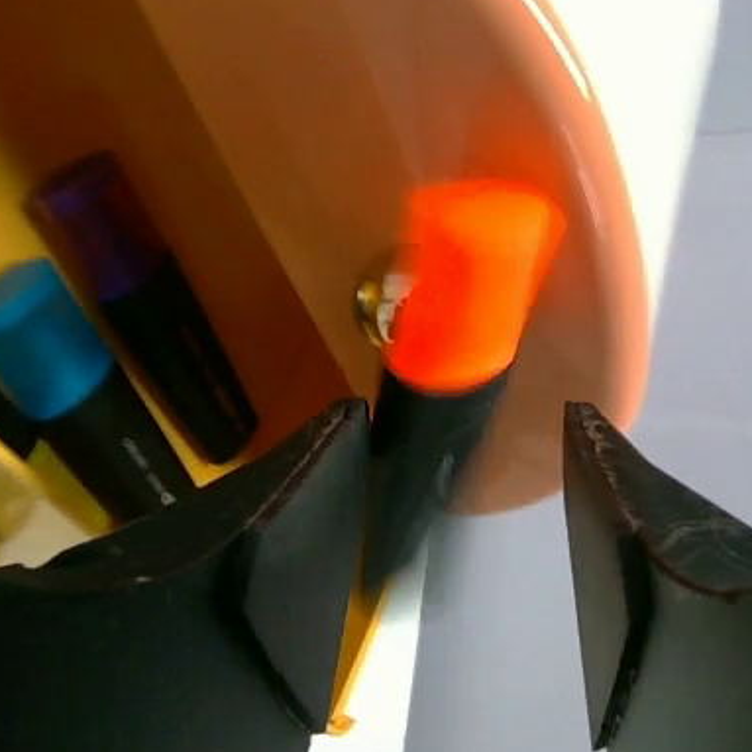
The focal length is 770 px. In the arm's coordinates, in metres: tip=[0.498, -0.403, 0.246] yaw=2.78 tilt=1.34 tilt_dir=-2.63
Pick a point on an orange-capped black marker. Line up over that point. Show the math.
Orange-capped black marker: at (468, 293)
Where the gripper would land: (57, 391)
Gap right in the image ≈ -0.011 m, after correcting for the viewing angle (in raw pixels, the point is right of the landing spot)
Gap up in the image ≈ 0.023 m
Image right, in the arm's axes = (cos(yaw), sin(yaw)) = (cos(2.78), sin(2.78)) = (-0.935, 0.354)
Image up, in the arm's axes = (-sin(yaw), cos(yaw)) = (-0.354, -0.935)
Move = gap right · image right + gap up · image up = -0.011 · (-0.935, 0.354) + 0.023 · (-0.354, -0.935) = (0.002, -0.025) m
New position = tip + move = (0.498, -0.403) + (0.002, -0.025) = (0.500, -0.428) m
Distance to move = √(0.002² + (-0.025)²) = 0.025 m
Already lined up (within 0.02 m)? 0.025 ≥ 0.02, so no
